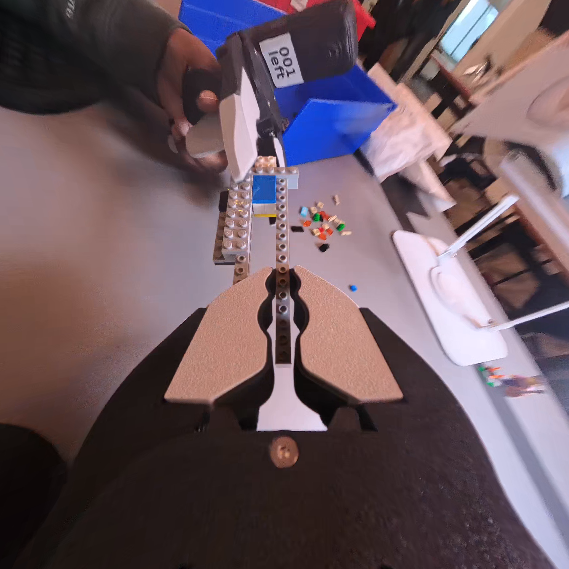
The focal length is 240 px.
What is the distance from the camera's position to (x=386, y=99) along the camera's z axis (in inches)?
16.61

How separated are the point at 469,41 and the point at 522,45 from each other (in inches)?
170.71

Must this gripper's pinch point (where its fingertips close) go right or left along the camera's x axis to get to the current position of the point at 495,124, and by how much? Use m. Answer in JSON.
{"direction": "right", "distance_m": 0.238}

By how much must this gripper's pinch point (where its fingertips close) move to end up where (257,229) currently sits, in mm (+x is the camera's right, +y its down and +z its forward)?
(-30, -54, 127)

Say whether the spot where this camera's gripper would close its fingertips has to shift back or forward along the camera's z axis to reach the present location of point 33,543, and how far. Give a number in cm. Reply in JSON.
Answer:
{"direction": "back", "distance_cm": 10.3}

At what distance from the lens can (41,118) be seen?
215 millimetres

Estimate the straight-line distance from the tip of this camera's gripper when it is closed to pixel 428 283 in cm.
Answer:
32.3

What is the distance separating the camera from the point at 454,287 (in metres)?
0.39

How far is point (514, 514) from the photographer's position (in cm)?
4.5

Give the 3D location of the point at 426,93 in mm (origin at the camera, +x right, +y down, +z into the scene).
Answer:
(2869, -3867, 4841)

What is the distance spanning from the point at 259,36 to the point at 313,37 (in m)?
0.05

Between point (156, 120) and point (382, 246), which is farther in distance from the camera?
point (382, 246)

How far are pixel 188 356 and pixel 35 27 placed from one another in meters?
0.39

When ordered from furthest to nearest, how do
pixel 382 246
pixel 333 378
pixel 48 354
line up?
pixel 382 246, pixel 48 354, pixel 333 378

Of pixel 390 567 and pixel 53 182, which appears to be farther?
pixel 53 182

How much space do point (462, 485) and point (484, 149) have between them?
1.409 ft

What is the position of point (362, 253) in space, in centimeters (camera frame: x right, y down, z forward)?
(11.2, -4.5, 34.1)

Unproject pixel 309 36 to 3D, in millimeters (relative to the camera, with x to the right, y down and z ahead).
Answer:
(21, -202, 195)

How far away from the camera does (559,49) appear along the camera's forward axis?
10.46 inches

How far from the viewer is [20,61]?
21.1 cm

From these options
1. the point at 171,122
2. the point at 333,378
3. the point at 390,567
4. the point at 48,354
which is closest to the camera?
the point at 390,567

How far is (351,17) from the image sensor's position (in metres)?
0.18

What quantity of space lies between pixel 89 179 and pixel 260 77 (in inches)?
6.72

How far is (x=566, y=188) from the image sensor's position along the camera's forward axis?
23.8 cm

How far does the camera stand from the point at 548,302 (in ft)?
4.61

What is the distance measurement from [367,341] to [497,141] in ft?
1.32

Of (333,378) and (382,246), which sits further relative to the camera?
(382,246)
